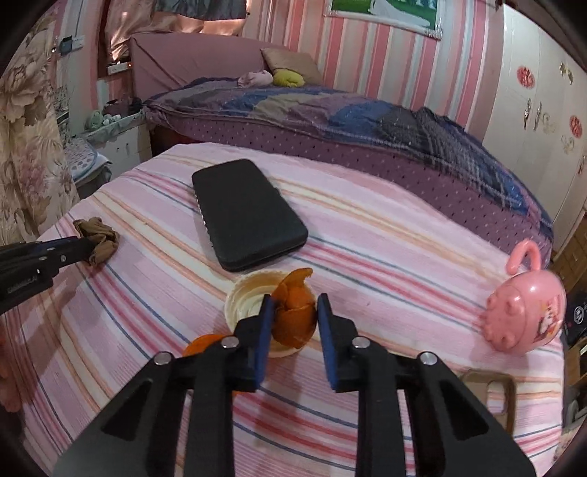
**Question:** For this image, is the camera closer to point (458, 178) or not, when compared with the cream lid at (242, 305)?
**Answer:** No

**Question:** Range to point (247, 350), in cm? Leave out the unit.
**Answer:** 7.3

**Question:** What depth would a depth sensor at the camera report for point (382, 369), in cm? Leave out the unit.
**Answer:** 6.1

**Question:** Work out how far the cream lid at (242, 305) is from point (382, 369). Answer in cm. Leave out the unit.
**Answer:** 10.0

**Question:** Determine the distance from point (339, 399) to point (247, 350). Answer in cm. Leave out the unit.
**Answer:** 7.9

